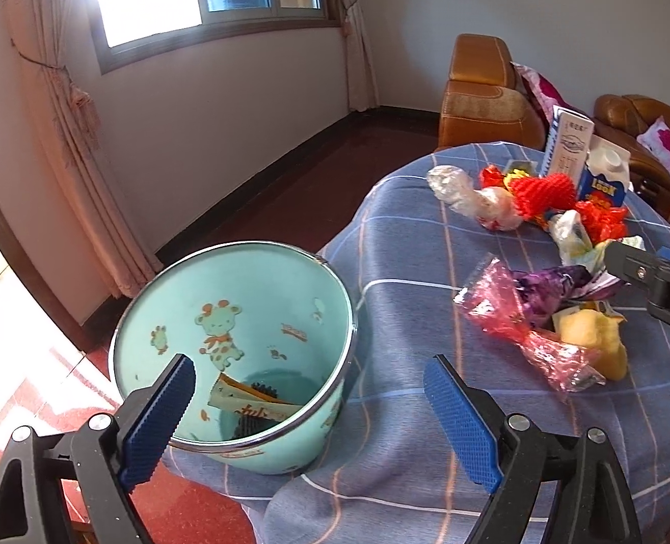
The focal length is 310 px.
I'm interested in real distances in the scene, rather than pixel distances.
Distance, point (124, 431) to point (535, 202)?
Answer:
Approx. 343 mm.
Using depth, how far is point (356, 300) from point (420, 74)?
Answer:
Approx. 2565 mm.
Give the depth of point (356, 300) relative to the camera.
Answer:
Approx. 277 mm.
ok so point (420, 74) and point (309, 17), which one is further away from the camera in this shot
Answer:
Point (420, 74).
Estimate, in the real 3D scene, the distance from point (98, 376) to point (114, 350).
Answer:
Approx. 922 mm.
